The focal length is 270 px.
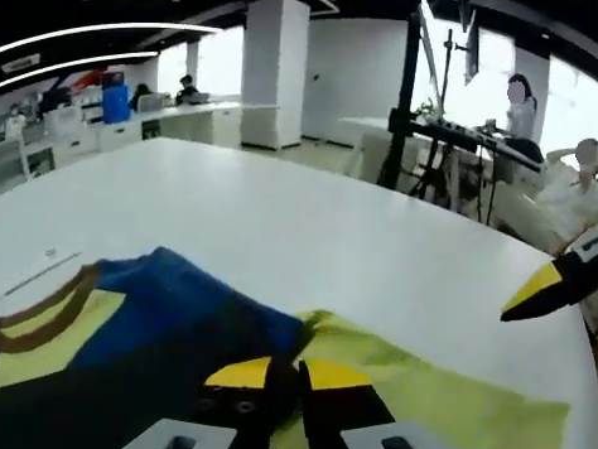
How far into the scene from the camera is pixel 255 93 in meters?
4.06

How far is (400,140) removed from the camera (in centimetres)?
60.8

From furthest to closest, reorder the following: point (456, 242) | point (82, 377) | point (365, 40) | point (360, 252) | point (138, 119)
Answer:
point (365, 40)
point (138, 119)
point (456, 242)
point (360, 252)
point (82, 377)

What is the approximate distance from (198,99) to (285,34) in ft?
5.68

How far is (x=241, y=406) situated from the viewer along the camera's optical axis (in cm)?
6.5

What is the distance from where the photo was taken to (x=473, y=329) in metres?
0.18

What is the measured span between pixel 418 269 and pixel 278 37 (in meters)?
4.43

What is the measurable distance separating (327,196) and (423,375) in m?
0.30

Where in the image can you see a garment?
[111, 353]

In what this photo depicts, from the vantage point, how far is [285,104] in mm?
4097

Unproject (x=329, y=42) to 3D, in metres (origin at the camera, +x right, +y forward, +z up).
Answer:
(0.619, 4.220, 3.477)

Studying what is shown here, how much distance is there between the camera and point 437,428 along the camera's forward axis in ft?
0.35

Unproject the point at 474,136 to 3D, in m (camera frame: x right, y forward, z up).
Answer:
(0.354, 0.435, 0.183)

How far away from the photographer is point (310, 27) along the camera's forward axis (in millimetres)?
4236

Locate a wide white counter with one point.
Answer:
(288, 221)

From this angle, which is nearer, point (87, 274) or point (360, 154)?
point (87, 274)

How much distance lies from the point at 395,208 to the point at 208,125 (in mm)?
2678

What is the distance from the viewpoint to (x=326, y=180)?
47.2 cm

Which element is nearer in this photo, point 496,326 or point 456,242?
point 496,326
